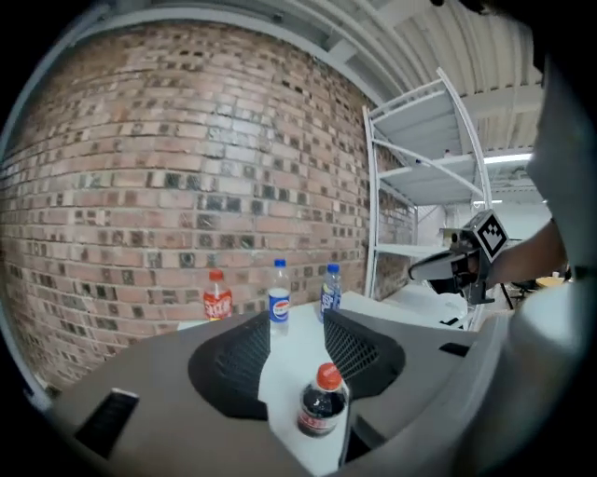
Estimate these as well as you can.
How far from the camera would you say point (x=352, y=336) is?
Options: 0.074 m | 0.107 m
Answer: 0.074 m
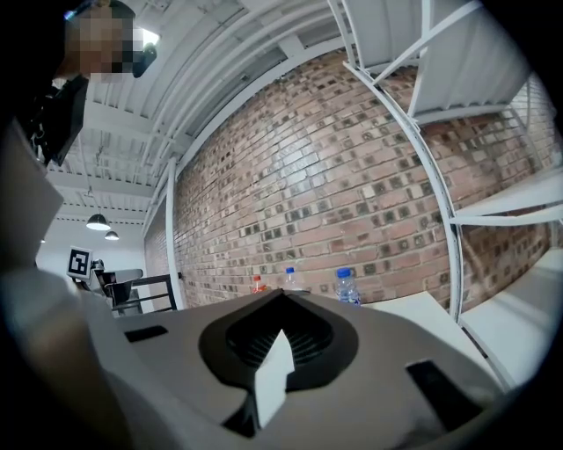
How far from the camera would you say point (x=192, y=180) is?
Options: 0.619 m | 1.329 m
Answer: 1.329 m
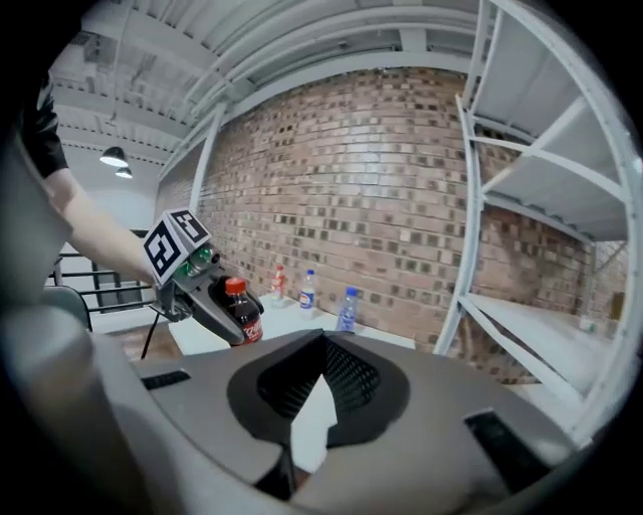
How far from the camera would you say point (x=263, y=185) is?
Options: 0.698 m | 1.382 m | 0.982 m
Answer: 0.982 m
